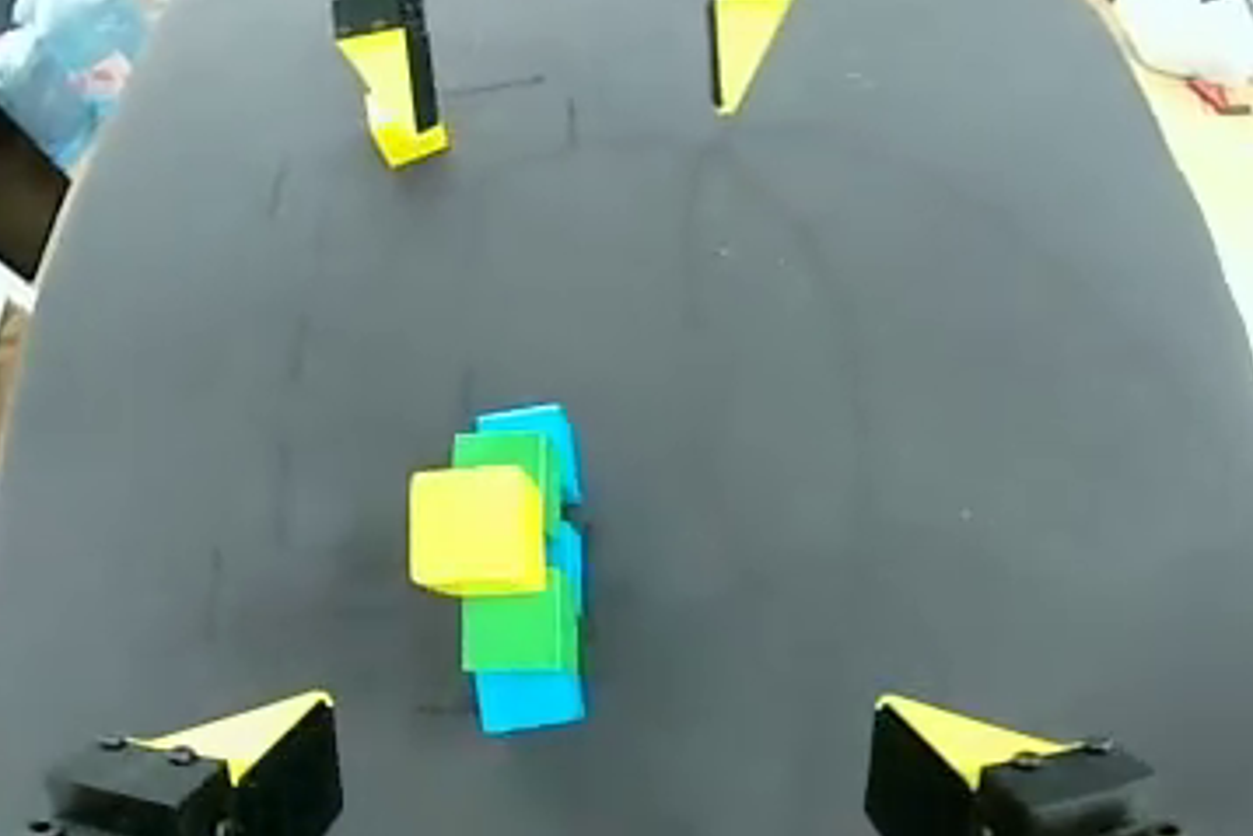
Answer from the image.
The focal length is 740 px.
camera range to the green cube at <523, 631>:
0.209 meters
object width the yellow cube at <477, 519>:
0.035 meters
